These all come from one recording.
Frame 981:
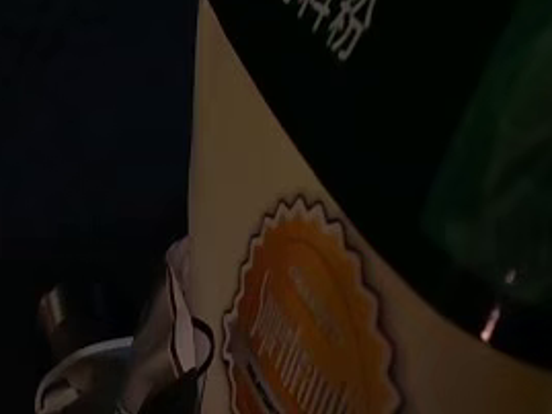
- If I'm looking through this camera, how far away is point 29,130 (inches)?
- 22.8 in
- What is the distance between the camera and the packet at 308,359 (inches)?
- 2.4 in
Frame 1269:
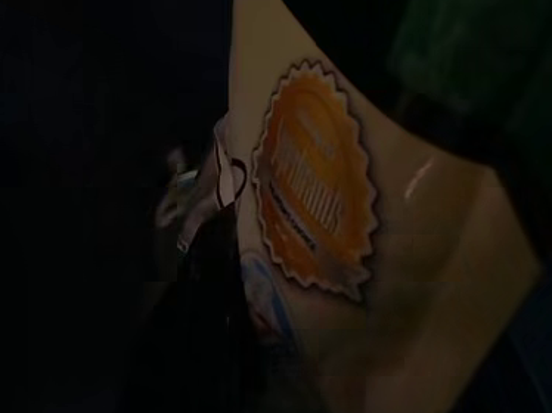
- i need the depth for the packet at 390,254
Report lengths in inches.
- 2.2 in
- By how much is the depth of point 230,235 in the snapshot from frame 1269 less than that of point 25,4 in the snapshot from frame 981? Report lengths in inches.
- 19.8 in
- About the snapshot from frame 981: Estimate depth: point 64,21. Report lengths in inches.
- 23.1 in
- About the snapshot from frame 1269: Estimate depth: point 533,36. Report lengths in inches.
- 1.8 in
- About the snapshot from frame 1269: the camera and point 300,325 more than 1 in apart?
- yep
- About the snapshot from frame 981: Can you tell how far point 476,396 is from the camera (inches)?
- 2.1 in
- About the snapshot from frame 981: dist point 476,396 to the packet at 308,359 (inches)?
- 0.5 in
